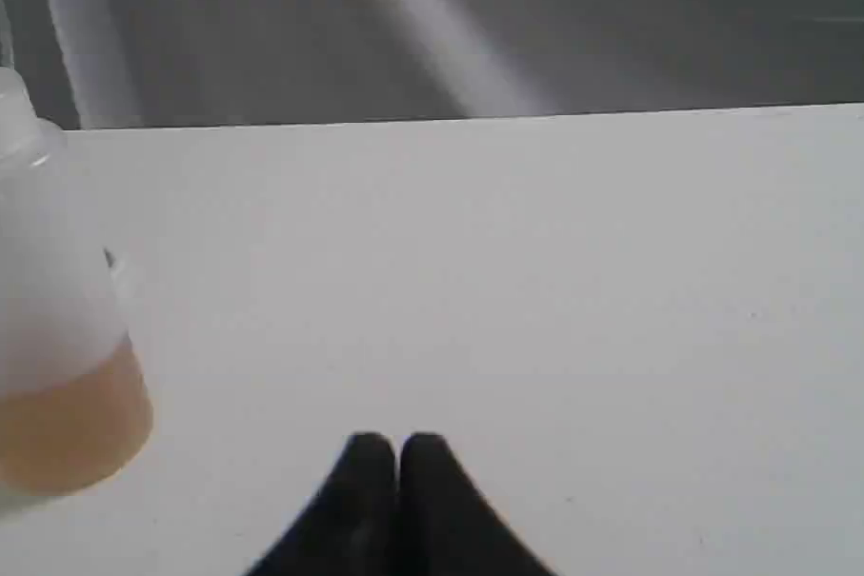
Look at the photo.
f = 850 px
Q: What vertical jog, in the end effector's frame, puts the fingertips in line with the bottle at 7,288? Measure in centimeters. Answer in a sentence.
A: The TCP, moving up or down in the gripper frame to center on the bottle at 7,288, needs to go 4.1 cm down.
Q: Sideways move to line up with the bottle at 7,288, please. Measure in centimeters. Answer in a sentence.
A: The left/right gap between the gripper fingers and the bottle at 7,288 measures 14.9 cm to the left.
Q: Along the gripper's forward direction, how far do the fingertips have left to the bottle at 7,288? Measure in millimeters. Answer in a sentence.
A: In the pointing direction, the distance still to close between the jaws and the bottle at 7,288 is 203 mm.
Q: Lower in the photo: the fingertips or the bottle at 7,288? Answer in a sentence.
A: The fingertips are lower in the photo.
